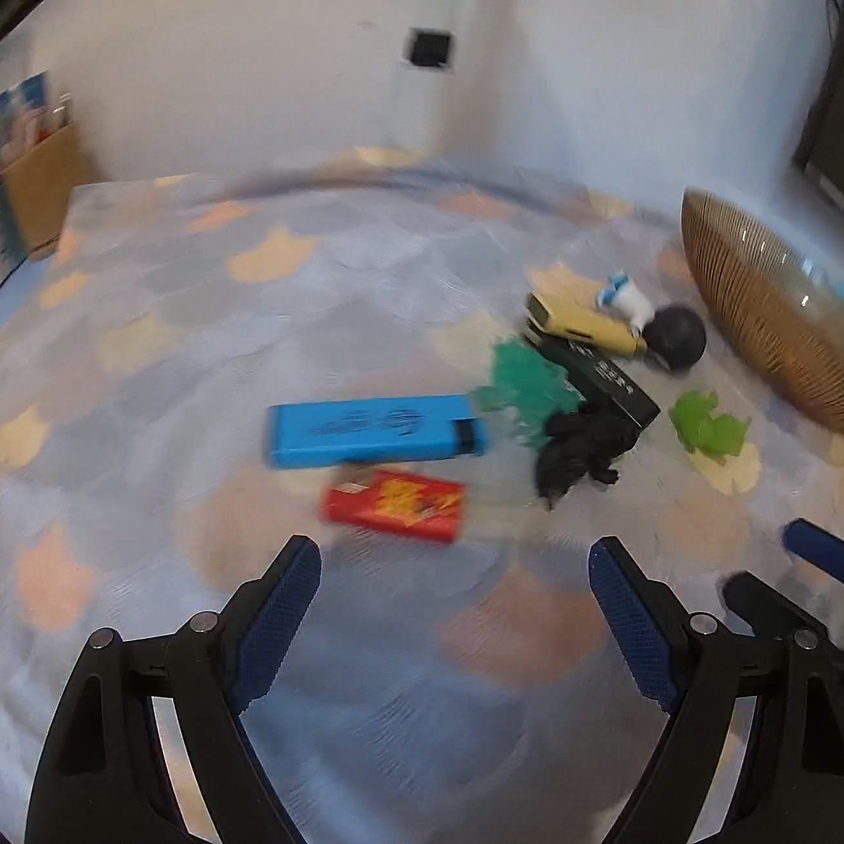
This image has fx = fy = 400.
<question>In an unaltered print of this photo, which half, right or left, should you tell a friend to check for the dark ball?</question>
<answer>right</answer>
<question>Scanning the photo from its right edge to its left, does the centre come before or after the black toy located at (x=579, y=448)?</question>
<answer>after</answer>
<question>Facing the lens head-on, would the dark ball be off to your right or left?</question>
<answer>left</answer>
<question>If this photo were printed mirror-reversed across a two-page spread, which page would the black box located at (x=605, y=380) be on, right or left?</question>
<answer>left</answer>
